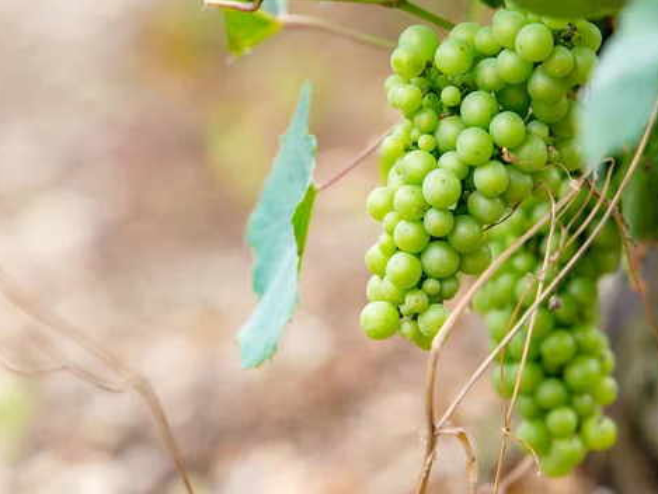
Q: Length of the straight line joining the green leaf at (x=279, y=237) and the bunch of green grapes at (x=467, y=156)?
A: My estimate is 12.4 cm.
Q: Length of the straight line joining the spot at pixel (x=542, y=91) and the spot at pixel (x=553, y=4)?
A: My estimate is 3.1 cm.
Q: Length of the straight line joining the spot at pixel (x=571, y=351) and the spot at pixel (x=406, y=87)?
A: My estimate is 12.9 cm.
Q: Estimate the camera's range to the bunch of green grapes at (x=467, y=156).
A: Looks like 36.5 cm.
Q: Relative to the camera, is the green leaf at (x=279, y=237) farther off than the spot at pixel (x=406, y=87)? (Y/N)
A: Y
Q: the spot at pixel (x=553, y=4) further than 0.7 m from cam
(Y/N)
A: N
